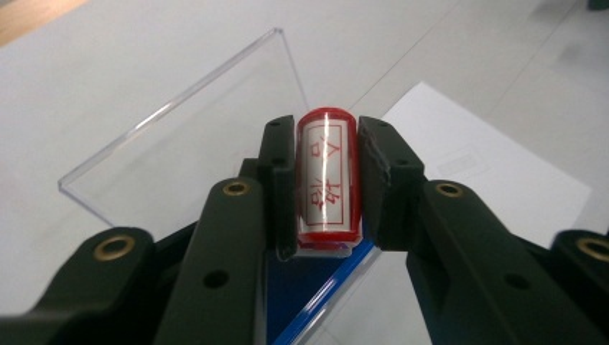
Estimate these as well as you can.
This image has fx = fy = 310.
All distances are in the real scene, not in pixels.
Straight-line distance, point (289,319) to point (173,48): 263 millimeters.
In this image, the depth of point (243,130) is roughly 255 millimeters.
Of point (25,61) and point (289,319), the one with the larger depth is point (25,61).
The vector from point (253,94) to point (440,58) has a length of 176 millimeters.
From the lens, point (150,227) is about 220 millimeters away.
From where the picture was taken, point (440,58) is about 289 millimeters away.
